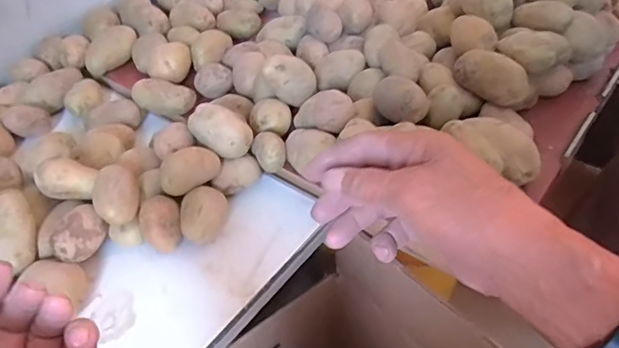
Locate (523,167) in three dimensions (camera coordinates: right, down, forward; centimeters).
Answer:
(23.4, -0.7, 56.6)

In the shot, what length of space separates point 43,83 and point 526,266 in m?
0.729

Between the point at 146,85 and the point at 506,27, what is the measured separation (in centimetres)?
49.6

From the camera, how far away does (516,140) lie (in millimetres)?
570

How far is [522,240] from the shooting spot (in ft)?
0.869

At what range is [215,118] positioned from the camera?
592mm

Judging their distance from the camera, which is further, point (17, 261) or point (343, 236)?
point (17, 261)

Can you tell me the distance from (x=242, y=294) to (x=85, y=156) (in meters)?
0.259

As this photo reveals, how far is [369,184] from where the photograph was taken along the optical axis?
0.311 m

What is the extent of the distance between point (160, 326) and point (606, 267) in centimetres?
41.3

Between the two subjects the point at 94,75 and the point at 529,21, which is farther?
the point at 94,75

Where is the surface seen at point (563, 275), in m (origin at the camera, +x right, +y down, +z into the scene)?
(0.127, 0.051, 0.258)

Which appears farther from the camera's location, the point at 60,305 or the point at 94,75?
the point at 94,75

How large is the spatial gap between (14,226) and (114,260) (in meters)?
0.105

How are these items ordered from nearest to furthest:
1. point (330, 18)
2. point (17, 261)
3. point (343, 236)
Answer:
point (343, 236)
point (17, 261)
point (330, 18)

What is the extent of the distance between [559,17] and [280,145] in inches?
15.49

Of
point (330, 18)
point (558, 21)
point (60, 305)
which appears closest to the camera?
point (60, 305)

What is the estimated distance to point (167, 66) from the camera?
0.742m

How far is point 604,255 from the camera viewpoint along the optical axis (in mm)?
262

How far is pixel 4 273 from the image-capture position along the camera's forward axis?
29.5cm

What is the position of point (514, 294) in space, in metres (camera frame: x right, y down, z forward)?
(0.110, 0.065, 0.277)

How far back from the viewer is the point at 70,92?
2.457ft

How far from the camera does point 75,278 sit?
0.527m
